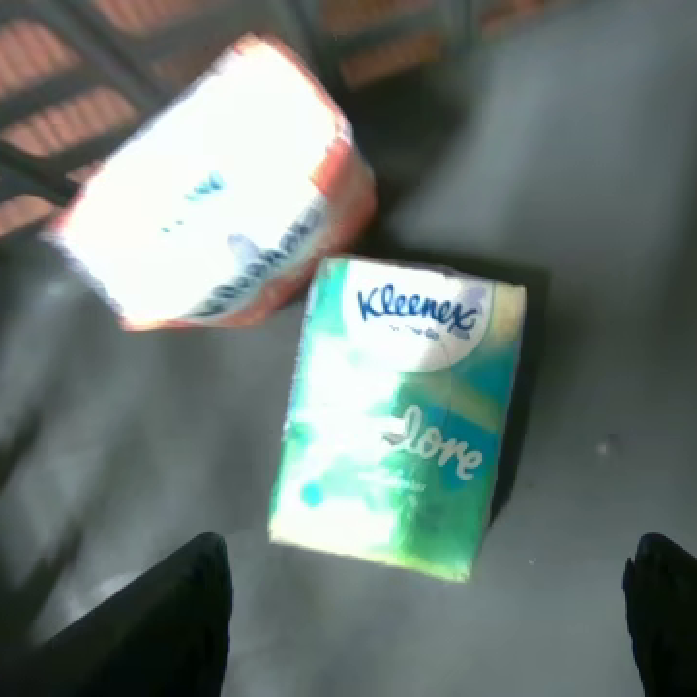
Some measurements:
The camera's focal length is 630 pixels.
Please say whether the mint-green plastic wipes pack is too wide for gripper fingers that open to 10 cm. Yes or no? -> no
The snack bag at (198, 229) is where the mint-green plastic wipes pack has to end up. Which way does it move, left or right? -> left
